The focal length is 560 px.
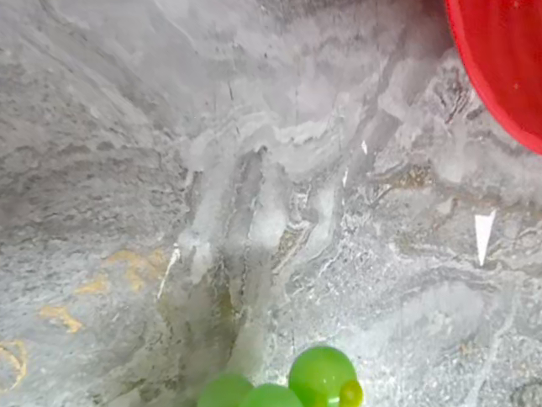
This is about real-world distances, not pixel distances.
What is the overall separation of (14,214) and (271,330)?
82 millimetres

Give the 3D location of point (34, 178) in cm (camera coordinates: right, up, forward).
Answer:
(-6.3, 0.6, 15.5)

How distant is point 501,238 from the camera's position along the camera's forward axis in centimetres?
21.4

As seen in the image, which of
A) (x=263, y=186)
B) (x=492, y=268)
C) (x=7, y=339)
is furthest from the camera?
(x=492, y=268)

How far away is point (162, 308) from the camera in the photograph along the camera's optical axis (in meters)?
0.170

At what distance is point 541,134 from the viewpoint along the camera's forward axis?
0.152 metres

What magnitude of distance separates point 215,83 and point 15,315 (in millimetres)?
82

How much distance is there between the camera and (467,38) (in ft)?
0.458

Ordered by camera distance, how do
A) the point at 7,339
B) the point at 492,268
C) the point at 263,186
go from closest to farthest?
1. the point at 7,339
2. the point at 263,186
3. the point at 492,268

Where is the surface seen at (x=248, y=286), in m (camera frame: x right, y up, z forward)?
(-0.007, -0.025, 0.179)

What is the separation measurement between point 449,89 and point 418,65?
16 mm

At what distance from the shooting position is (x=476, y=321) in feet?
0.701

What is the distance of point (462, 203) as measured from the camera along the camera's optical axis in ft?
0.675

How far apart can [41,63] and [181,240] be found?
0.191ft

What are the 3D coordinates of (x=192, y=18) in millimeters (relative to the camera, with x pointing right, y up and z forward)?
(-22, 49, 166)

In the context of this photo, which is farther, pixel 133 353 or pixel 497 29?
pixel 497 29

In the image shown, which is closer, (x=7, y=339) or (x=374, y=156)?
(x=7, y=339)

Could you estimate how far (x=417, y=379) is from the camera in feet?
0.675

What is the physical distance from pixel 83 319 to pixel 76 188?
0.035 metres

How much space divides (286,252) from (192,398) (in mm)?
52

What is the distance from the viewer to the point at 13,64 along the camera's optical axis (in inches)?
5.94

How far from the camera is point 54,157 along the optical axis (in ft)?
0.513

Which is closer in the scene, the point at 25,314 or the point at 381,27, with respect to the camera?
the point at 25,314
